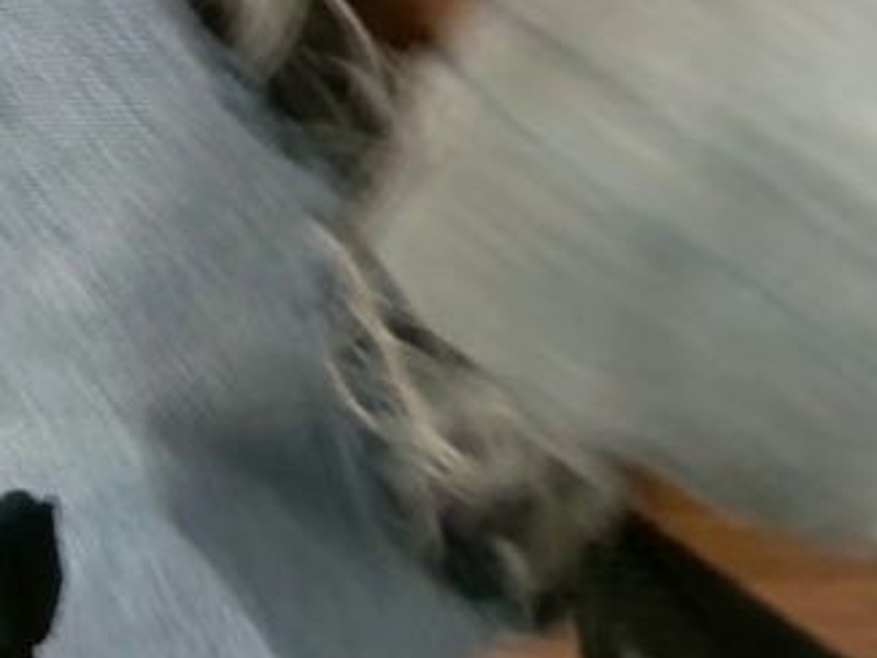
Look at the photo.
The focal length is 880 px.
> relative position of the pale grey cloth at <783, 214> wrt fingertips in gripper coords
Move 3.2 centimeters right, 4.6 centimeters up and 1.7 centimeters back.
